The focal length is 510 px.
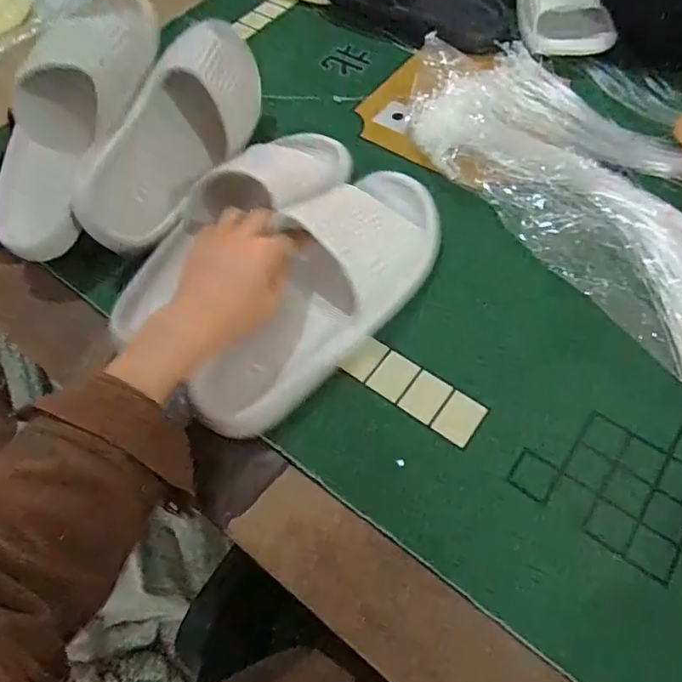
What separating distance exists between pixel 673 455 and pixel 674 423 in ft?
0.081

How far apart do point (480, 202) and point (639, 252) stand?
14.8cm

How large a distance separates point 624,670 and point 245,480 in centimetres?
27.2

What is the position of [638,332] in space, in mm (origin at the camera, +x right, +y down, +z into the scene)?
(244, -7, 419)

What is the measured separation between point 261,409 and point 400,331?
0.137 meters

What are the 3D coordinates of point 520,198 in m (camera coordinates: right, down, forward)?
(0.173, -0.138, 0.493)

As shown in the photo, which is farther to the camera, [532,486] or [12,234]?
[12,234]

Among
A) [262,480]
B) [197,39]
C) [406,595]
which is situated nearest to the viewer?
[406,595]

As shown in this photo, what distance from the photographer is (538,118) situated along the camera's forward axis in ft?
1.831

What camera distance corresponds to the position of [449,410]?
1.311ft

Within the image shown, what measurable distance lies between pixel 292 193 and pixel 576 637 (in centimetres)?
38.2

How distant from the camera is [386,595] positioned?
1.126 feet

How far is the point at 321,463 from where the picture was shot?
0.389 meters

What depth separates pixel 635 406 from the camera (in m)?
0.391

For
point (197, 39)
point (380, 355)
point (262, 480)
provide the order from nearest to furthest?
point (262, 480) → point (380, 355) → point (197, 39)

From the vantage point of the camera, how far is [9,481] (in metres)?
0.281

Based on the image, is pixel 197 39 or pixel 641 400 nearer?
pixel 641 400

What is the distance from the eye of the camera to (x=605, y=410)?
0.390m

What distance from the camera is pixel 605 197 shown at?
48.5 cm

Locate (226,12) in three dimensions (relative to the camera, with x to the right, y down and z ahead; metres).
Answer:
(-0.157, -0.450, 0.696)

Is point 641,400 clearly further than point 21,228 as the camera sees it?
No

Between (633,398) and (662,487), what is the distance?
6.8cm

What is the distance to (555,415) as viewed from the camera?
15.40 inches
